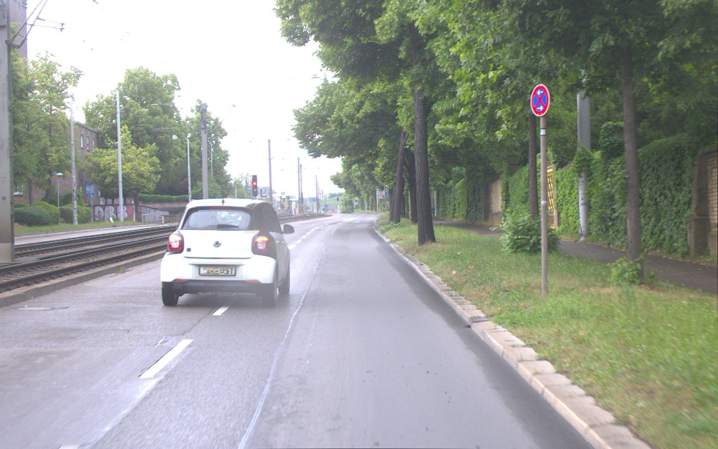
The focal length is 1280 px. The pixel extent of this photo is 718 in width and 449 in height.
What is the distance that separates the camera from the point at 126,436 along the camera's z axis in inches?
335

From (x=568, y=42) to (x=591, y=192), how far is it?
2201cm

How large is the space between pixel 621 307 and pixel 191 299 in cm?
588

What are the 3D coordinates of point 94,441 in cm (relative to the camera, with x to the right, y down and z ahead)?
(-169, 141, 824)

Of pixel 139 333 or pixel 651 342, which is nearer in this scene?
pixel 651 342

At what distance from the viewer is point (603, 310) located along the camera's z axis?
14315 mm

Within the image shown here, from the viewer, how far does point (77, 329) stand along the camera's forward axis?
49.7ft

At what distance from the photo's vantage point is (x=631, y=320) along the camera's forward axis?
13378 mm

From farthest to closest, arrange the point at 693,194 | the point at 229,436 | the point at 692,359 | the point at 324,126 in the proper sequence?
the point at 324,126
the point at 693,194
the point at 692,359
the point at 229,436

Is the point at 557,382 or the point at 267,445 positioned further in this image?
the point at 557,382

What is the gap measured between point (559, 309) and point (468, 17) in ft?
28.1

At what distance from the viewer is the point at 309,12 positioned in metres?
34.2

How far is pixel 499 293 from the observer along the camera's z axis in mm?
17861

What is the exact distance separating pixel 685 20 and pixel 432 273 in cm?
967

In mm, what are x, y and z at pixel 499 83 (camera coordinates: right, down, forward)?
(2742, -2602, 24598)

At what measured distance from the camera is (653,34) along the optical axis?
55.1 ft

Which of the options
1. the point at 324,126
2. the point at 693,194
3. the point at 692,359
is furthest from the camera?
the point at 324,126

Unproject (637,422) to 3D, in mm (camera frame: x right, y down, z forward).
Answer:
(1776, 1273, 8099)

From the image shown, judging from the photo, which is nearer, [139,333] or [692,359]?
[692,359]

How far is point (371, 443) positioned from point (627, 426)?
1.62 metres

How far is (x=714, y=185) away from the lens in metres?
25.9

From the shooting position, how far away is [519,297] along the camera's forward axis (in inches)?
671

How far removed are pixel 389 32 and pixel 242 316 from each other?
15.8m
